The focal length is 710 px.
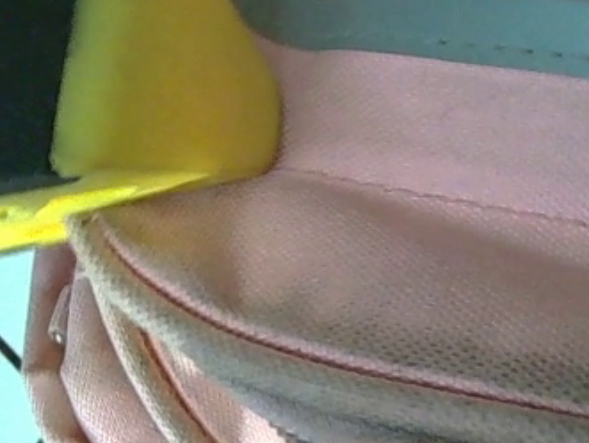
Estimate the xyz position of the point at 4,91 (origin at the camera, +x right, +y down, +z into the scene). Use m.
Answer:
(-0.028, -0.012, 0.071)

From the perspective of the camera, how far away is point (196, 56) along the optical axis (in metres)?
0.087

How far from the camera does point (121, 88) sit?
77mm

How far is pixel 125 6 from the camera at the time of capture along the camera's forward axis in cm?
7.8

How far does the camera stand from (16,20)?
72mm

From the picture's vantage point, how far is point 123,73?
7.7cm

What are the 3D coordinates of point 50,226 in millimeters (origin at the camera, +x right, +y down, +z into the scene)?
(-35, 1, 105)

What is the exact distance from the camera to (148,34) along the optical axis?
8.0 centimetres

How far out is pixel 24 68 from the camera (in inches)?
2.85

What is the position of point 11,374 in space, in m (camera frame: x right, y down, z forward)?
(-0.095, 0.052, 0.243)

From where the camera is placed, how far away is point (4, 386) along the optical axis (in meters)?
0.243

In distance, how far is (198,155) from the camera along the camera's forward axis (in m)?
0.087
